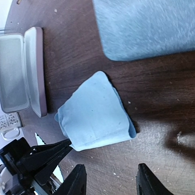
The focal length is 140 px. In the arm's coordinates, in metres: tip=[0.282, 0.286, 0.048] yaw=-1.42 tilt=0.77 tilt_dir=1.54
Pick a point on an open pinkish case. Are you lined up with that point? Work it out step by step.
Open pinkish case: at (18, 69)
Going straight down, the gripper lands at: (139, 147)
Offset right in the picture ≈ -0.255 m
Offset up in the picture ≈ 0.069 m
Picture right, in the arm's axes = (cos(yaw), sin(yaw)) = (cos(-1.42), sin(-1.42)) = (0.150, -0.989)
Picture up, in the arm's axes = (-sin(yaw), cos(yaw)) = (0.989, 0.150)
Move = offset right * picture right + offset up * picture up = -0.255 * (0.150, -0.989) + 0.069 * (0.989, 0.150) = (0.030, 0.263) m
Target = tip + move = (0.282, 0.286) + (0.030, 0.263) = (0.312, 0.549) m
Distance to move = sqrt(0.030^2 + 0.263^2) = 0.265 m
Lined up (within 0.02 m)? 0.265 >= 0.02, so no
